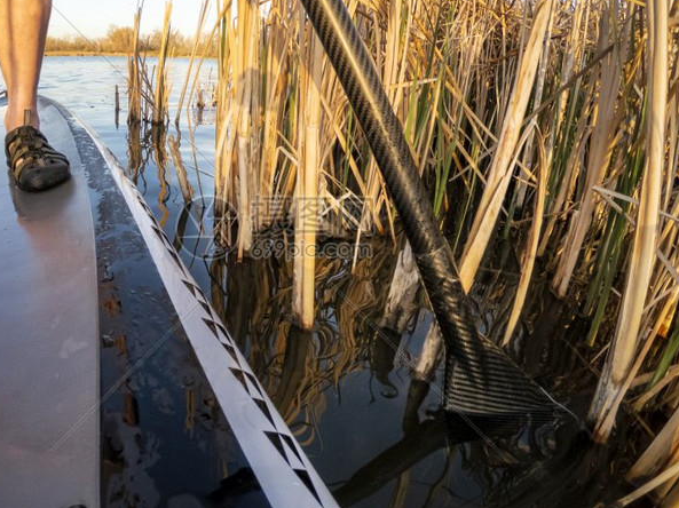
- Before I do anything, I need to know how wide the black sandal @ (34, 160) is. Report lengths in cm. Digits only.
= 10.9
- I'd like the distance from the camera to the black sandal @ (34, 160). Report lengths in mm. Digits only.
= 1240
